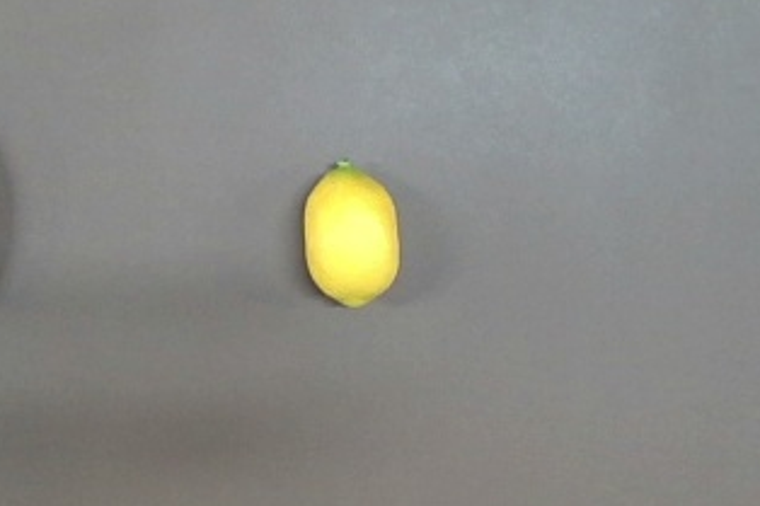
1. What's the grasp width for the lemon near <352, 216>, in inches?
That'd be about 2.2 inches.
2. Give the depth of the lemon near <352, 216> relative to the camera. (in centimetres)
Maybe 57.0 centimetres.
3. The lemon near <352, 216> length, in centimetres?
I'd put the lemon near <352, 216> at 8.8 centimetres.
